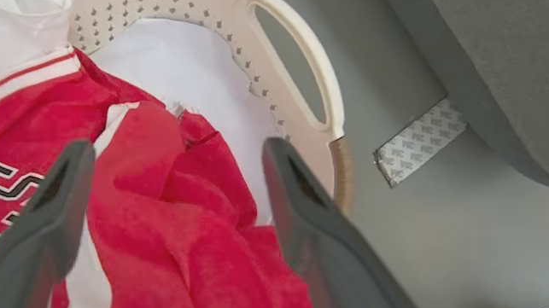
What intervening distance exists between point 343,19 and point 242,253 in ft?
1.099

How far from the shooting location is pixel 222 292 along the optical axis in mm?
221

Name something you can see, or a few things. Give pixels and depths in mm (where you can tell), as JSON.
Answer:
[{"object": "clothing", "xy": [170, 236], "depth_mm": 219}, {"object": "patterned white strip", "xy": [420, 140], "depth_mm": 497}, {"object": "cream basket", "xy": [297, 48]}]

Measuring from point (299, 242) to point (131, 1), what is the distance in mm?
265

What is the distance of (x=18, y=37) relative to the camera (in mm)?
228

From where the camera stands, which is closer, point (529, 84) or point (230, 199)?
point (230, 199)

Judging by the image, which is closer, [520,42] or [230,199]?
[230,199]

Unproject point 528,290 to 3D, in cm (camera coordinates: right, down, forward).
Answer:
(26.4, 14.4, 52.2)

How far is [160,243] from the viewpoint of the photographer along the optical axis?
0.216m

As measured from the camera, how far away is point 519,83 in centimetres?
37.2

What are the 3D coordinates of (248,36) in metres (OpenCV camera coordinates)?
(-0.018, -0.085, 0.299)

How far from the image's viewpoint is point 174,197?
0.267m

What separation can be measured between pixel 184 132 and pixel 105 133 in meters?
0.064

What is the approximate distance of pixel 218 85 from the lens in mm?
344

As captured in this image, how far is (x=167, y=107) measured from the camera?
0.330 meters

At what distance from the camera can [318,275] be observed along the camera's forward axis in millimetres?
82

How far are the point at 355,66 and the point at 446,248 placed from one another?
0.213m

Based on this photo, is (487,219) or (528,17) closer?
(528,17)
